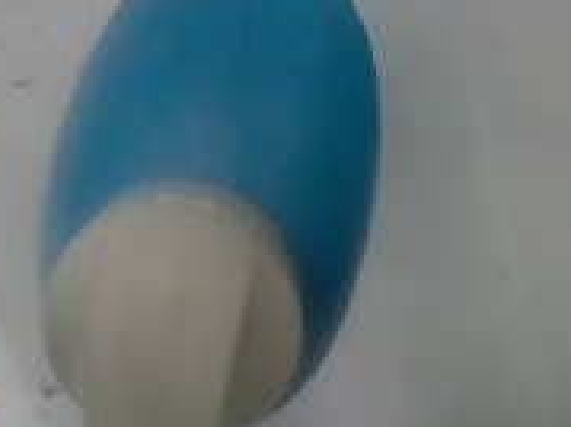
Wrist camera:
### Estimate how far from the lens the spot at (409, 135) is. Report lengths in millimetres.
about 267 millimetres

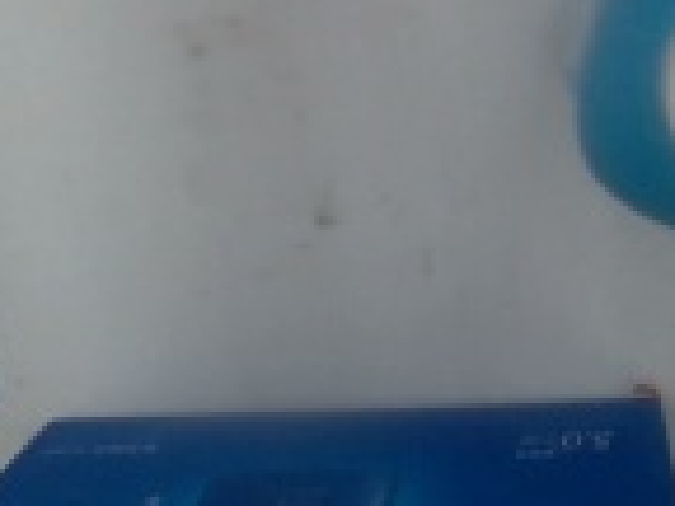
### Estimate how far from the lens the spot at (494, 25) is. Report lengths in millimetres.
about 340 millimetres

